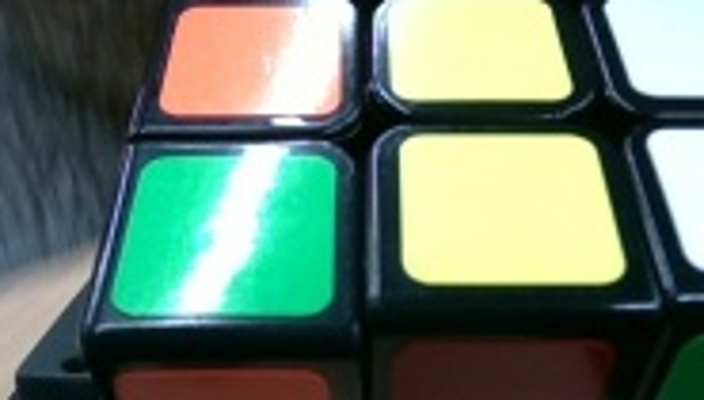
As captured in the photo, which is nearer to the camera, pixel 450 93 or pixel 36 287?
pixel 450 93

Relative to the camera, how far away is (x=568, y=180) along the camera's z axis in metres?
0.070

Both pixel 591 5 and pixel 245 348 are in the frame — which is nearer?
pixel 245 348

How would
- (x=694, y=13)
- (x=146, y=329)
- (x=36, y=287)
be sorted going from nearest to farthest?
(x=146, y=329) → (x=694, y=13) → (x=36, y=287)

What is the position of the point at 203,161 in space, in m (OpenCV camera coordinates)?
(-0.013, -0.003, 0.073)

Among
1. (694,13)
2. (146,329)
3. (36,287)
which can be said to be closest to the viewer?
(146,329)

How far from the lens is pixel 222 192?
7.0 centimetres

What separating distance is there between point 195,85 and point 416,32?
0.022 meters

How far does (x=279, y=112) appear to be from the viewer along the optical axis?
76 millimetres

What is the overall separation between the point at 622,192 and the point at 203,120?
0.037m

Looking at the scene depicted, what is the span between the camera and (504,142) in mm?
74

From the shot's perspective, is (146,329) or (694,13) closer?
(146,329)

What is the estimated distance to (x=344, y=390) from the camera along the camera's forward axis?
0.066 meters

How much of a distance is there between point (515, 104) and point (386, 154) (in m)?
0.013

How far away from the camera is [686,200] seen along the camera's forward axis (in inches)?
2.68

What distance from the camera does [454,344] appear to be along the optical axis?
2.49 inches

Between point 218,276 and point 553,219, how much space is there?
0.090 feet

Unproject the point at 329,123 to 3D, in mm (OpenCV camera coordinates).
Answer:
(-2, -7, 76)

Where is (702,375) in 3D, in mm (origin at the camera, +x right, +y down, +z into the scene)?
(29, 14, 66)

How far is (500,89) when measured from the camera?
0.255 ft

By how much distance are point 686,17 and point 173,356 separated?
0.059 meters

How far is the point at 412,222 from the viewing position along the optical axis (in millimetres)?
67
